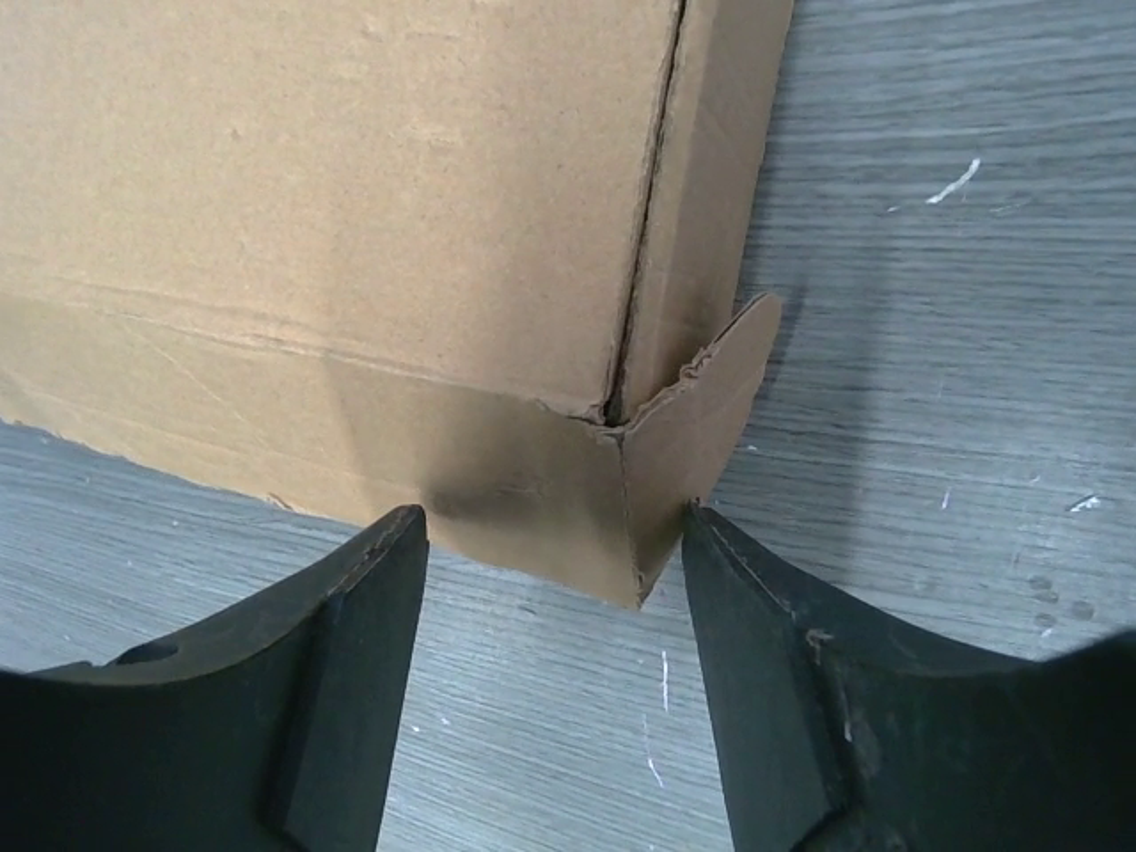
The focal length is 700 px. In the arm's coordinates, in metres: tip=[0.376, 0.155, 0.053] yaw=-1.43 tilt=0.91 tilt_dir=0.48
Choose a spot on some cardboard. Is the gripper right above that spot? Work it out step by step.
Cardboard: pixel (348, 258)
Going straight down, the gripper lands at: (548, 517)
Offset right in the image ~ -0.024 m
Offset up in the image ~ 0.050 m
Image right, in the arm's axes = (cos(yaw), sin(yaw)) = (cos(-1.43), sin(-1.43)) = (0.140, -0.990)
Image up, in the arm's axes = (-sin(yaw), cos(yaw)) = (0.990, 0.140)
Move = offset right * image right + offset up * image up = -0.024 * (0.140, -0.990) + 0.050 * (0.990, 0.140) = (0.046, 0.031) m
Target = tip + move = (0.376, 0.155) + (0.046, 0.031) = (0.422, 0.186) m
Distance to move = sqrt(0.046**2 + 0.031**2) = 0.055 m
Lined up (within 0.02 m)? 0.055 >= 0.02, so no
